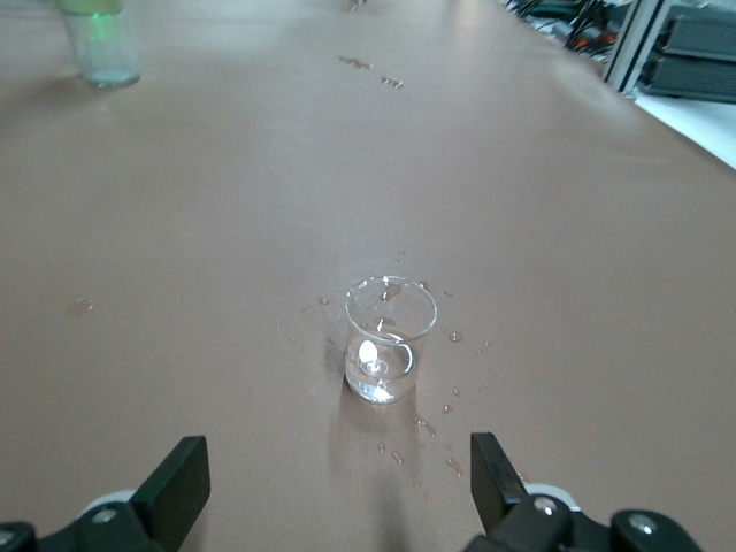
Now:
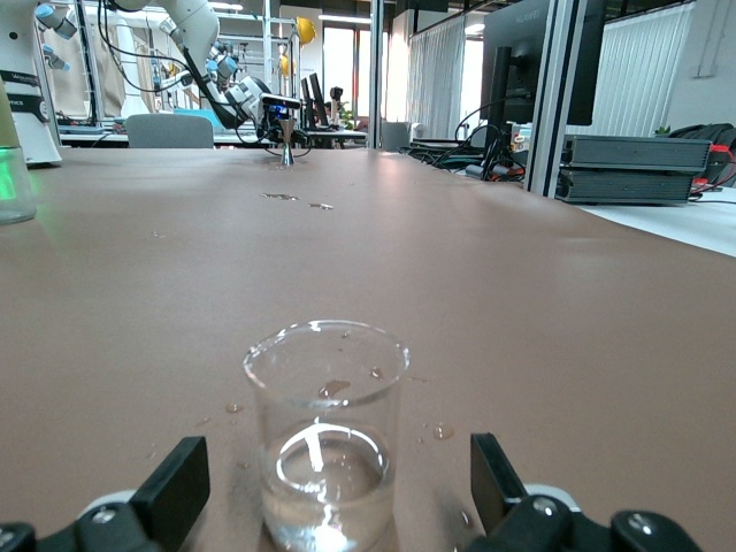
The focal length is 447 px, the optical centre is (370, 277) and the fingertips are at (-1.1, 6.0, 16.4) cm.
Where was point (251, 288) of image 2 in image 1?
[330, 189]
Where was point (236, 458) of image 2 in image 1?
[327, 336]
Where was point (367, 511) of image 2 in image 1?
[401, 382]
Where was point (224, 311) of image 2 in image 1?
[309, 212]
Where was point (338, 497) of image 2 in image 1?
[385, 373]
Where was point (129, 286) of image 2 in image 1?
[234, 178]
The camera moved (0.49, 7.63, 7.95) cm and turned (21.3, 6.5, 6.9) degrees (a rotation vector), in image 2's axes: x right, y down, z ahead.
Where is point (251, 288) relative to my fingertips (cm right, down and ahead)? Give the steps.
In image 1: (330, 189)
Lens distortion: small
Corrected for the turn = (330, 189) rotated by (-21.3, -6.5, -6.9) degrees = (277, 366)
Shift in y = 366 - 288 = 78 px
Pixels from centre = 366 - 277 = 89 px
Depth = (focal length * move down - pixels from centre * move ahead) / shift = (447 * 7.63 - 89 * 7.95) / 78 = (3410.61 - 707.55) / 78 = 2703.06 / 78 = 34.7 cm
Right of the camera = (x - centre x) * depth / focal length = (251 - 370) * 34.7 / 447 = -9.2 cm
Down from the camera = (y - centre y) * depth / focal length = (288 - 277) * 34.7 / 447 = 0.9 cm
From the fingertips = (right, down, depth) - fingertips = (-9.2, 0.9, 34.7) - (-1.1, 6.0, 16.4) = (-8.1, -5.1, 18.3) cm
Between the fingers? no
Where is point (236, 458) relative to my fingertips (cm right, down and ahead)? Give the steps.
In image 1: (327, 336)
Lens distortion: small
Corrected for the turn = (327, 336) rotated by (-21.3, -6.5, -6.9) degrees = (285, 535)
Shift in y = 535 - 458 = 77 px
Pixels from centre = 535 - 277 = 258 px
Depth = (focal length * move down - pixels from centre * move ahead) / shift = (447 * 7.63 - 258 * 7.95) / 77 = (3410.61 - 2051.1) / 77 = 1359.51 / 77 = 17.7 cm
Right of the camera = (x - centre x) * depth / focal length = (236 - 370) * 17.7 / 447 = -5.3 cm
Down from the camera = (y - centre y) * depth / focal length = (458 - 277) * 17.7 / 447 = 7.2 cm
From the fingertips = (right, down, depth) - fingertips = (-5.3, 7.2, 17.7) - (-1.1, 6.0, 16.4) = (-4.2, 1.2, 1.3) cm
Between the fingers? maybe
